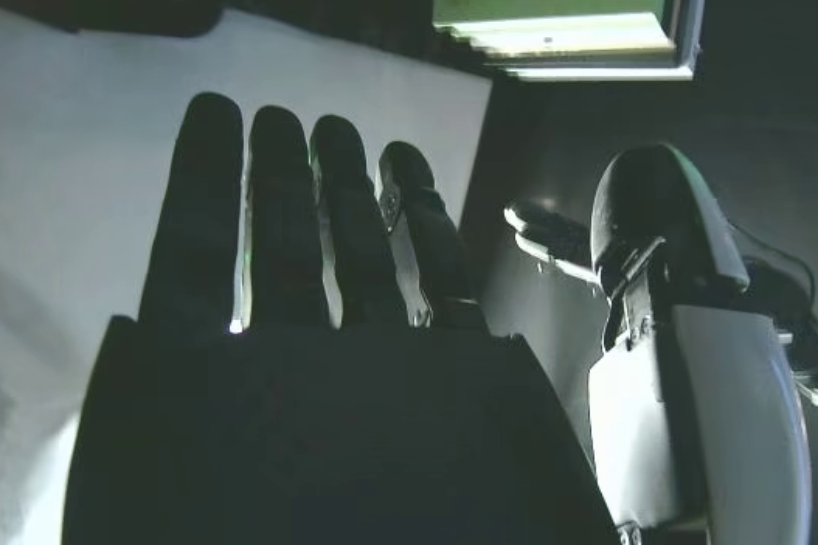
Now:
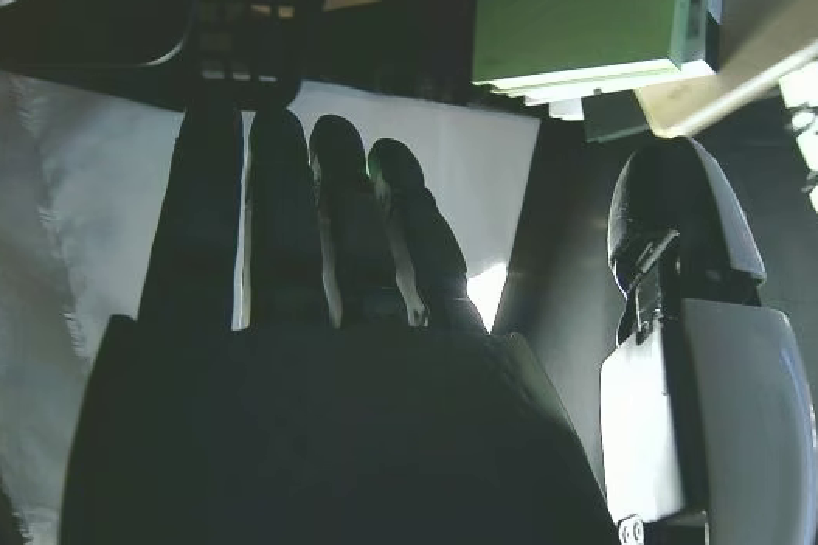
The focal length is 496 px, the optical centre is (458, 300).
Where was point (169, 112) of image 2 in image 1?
[59, 32]
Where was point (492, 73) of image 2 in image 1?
[455, 15]
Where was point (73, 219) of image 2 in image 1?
out of view
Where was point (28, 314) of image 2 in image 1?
out of view
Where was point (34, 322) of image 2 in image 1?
out of view
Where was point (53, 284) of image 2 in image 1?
out of view
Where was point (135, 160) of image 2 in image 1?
[16, 89]
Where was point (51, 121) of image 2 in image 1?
out of view
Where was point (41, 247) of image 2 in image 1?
out of view
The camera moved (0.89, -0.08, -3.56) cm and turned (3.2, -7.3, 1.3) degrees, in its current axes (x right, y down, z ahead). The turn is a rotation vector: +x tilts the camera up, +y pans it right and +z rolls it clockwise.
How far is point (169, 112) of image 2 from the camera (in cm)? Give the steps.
Match in image 1: (59, 32)
Lens distortion: too large to triangulate
Estimated depth ≈ 31.7 cm
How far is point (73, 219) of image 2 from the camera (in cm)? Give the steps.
Match in image 1: out of view, so can't triangulate
Estimated depth ≈ 29.5 cm
